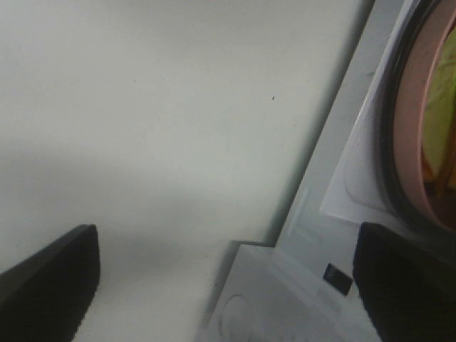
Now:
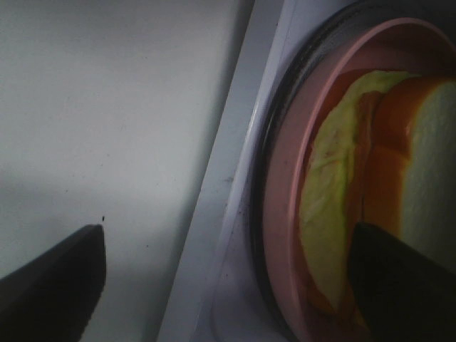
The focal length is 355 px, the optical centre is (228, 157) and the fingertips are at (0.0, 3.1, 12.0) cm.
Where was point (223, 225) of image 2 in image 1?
[362, 107]
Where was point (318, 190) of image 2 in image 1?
[438, 83]
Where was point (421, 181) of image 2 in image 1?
out of view
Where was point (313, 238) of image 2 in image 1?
[429, 120]
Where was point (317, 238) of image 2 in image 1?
[432, 121]
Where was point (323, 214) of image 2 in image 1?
[438, 103]
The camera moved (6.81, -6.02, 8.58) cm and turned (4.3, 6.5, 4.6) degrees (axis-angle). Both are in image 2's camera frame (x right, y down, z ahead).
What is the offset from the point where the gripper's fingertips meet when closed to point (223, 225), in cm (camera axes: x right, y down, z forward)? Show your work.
Match in image 1: (362, 107)
Lens distortion: small
Without the rotation = (362, 107) rotated by (-4.3, -6.5, -4.6) degrees = (314, 127)
Disparity in y = 127 - 225 = -98 px
Pixels from centre = 127 - 157 = -30 px
Depth = (focal length × move down - pixels from centre × move ahead) / disparity = (355 × (-6.02) - (-30) × 8.58) / (-98) = (-2137.1 - (-257.4)) / (-98) = -1879.7 / (-98) = 19.2 cm
Right of the camera = (x - centre x) × depth / focal length = (223 - 228) × 19.2 / 355 = -0.3 cm
Down from the camera = (y - centre y) × depth / focal length = (225 - 157) × 19.2 / 355 = 3.7 cm
Offset = (right, down, depth) - fingertips = (-0.3, 3.7, 19.2) - (0.0, 3.1, 12.0) = (-0.3, 0.6, 7.2) cm
If I closed now, would that point be between the fingertips? no
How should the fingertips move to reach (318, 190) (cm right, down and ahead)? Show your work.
Match in image 1: (438, 83)
Lens distortion: small
Without the rotation = (438, 83) rotated by (-4.3, -6.5, -4.6) degrees = (379, 100)
Disparity in y = 100 - 190 = -90 px
Pixels from centre = 100 - 157 = -57 px
Depth = (focal length × move down - pixels from centre × move ahead) / disparity = (355 × (-6.02) - (-57) × 8.58) / (-90) = (-2137.1 - (-489.06)) / (-90) = -1648.04 / (-90) = 18.3 cm
Right of the camera = (x - centre x) × depth / focal length = (318 - 228) × 18.3 / 355 = 4.6 cm
Down from the camera = (y - centre y) × depth / focal length = (190 - 157) × 18.3 / 355 = 1.7 cm
Offset = (right, down, depth) - fingertips = (4.6, 1.7, 18.3) - (0.0, 3.1, 12.0) = (4.6, -1.4, 6.3) cm
If I closed now, would that point be between the fingertips? no
